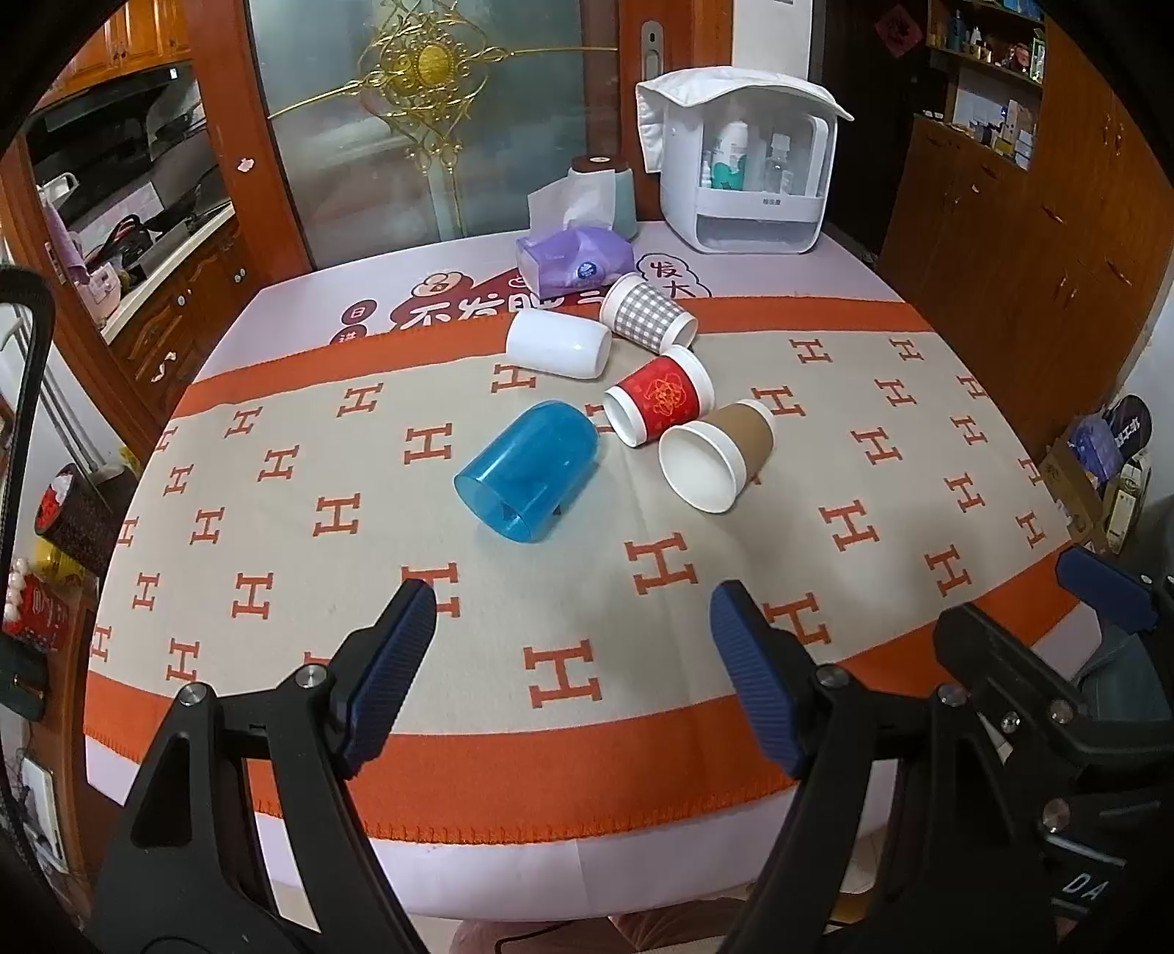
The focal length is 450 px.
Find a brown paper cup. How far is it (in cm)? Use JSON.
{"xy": [711, 455], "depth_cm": 34.8}
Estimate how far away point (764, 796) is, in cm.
22.8
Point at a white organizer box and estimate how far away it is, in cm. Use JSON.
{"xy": [715, 220], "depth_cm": 64.2}
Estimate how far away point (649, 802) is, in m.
0.235
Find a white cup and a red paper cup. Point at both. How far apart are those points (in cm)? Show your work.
White cup: pixel (552, 343), depth ≈ 45.5 cm
Red paper cup: pixel (670, 392), depth ≈ 38.8 cm
Difference in the image plane ≈ 12.4 cm
Depth difference = 45.5 - 38.8 = 6.7 cm
Total distance = √(difference in the image plane² + depth difference²) = √(12.4² + 6.7²) = 14.1 cm
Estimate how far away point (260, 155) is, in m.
0.534
